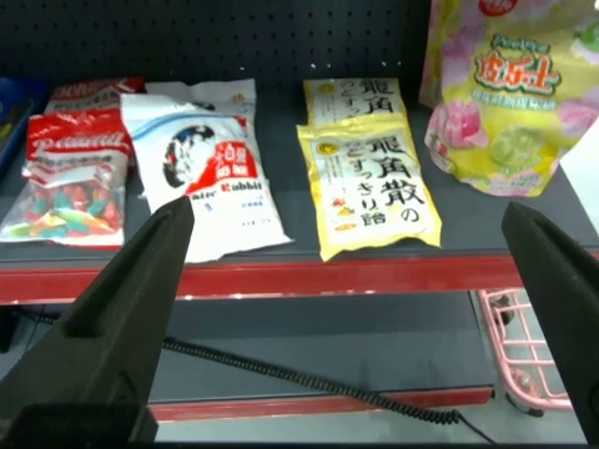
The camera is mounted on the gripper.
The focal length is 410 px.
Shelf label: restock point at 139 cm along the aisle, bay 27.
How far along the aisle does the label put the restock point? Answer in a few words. 139 cm along
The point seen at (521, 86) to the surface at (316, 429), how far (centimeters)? about 51.4 cm
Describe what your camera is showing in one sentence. Several colourful bags of sweets are lined up on a dark shelf with a red front edge, with a black coiled cable and part of a pink wire basket below.
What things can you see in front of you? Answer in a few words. Bags of candy, shelves, a coiled cable, a pink basket
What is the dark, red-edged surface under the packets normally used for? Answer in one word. Storage
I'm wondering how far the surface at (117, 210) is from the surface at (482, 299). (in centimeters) about 54.9 cm
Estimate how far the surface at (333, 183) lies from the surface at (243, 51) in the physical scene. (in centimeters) about 20.4 cm
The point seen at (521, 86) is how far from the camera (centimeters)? about 32.7 cm
